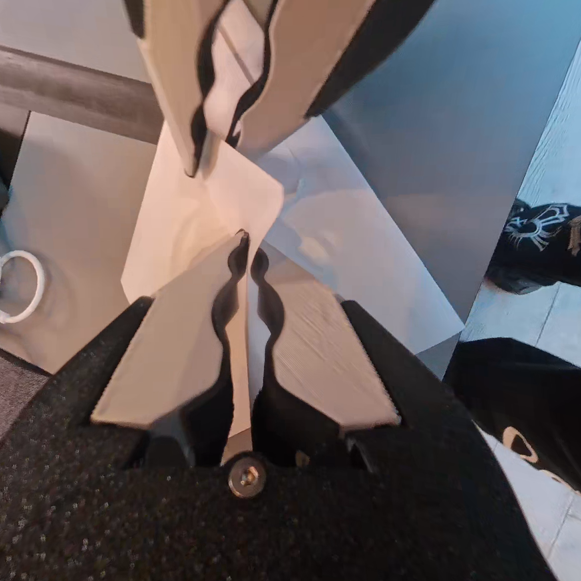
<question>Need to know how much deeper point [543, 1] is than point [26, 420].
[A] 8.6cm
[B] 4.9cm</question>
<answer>[A]</answer>
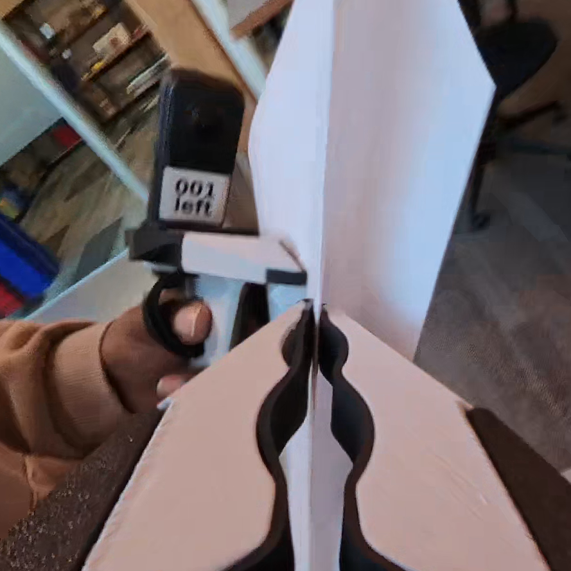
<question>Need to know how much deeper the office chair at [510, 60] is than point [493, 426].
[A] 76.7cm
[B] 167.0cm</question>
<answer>[B]</answer>
